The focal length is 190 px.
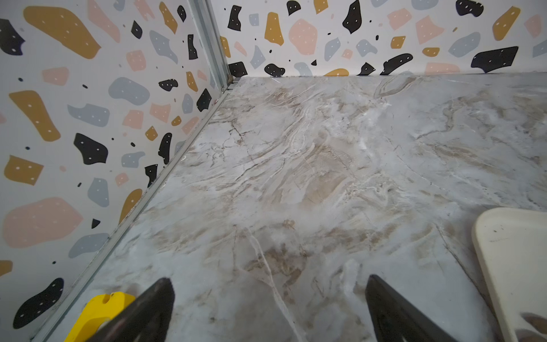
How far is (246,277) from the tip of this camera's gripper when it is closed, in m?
0.09

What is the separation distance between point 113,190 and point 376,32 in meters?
0.51

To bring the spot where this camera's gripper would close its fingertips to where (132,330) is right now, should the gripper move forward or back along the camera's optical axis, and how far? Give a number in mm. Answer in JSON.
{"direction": "back", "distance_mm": 31}

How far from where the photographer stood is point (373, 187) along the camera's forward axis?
0.710ft

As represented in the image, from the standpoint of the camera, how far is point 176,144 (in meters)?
0.39

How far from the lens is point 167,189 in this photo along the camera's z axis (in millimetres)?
260

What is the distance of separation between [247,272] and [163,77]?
0.34 meters

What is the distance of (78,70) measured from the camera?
9.25 inches

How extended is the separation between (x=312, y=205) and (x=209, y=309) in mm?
134

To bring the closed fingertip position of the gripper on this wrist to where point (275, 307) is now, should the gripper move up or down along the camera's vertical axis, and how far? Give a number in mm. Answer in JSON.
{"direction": "down", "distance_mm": 50}

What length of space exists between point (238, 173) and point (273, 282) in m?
0.14

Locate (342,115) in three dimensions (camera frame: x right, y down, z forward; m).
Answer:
(0.115, -0.092, 0.304)

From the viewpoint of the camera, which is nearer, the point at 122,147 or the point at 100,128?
the point at 100,128

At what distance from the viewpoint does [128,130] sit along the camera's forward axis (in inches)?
11.70

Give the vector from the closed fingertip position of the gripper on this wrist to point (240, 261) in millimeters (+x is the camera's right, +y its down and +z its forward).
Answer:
(-29, 25, 92)

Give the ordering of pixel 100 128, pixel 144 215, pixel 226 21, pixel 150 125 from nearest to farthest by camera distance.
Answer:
pixel 144 215, pixel 100 128, pixel 150 125, pixel 226 21

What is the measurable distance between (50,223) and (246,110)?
0.991 ft

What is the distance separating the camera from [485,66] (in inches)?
13.39

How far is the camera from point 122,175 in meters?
0.30

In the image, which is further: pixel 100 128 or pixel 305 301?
pixel 100 128

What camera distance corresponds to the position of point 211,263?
19.0 centimetres

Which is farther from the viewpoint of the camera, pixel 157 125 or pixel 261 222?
pixel 157 125

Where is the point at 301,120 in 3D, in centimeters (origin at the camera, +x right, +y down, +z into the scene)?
(5.1, -8.7, 31.2)

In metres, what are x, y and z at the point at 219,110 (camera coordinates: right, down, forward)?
(-0.097, -0.122, 0.369)

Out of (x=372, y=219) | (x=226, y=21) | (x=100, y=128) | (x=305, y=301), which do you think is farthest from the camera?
(x=226, y=21)

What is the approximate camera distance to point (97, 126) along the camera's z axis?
0.26 meters

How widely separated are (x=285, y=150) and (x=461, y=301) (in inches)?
8.56
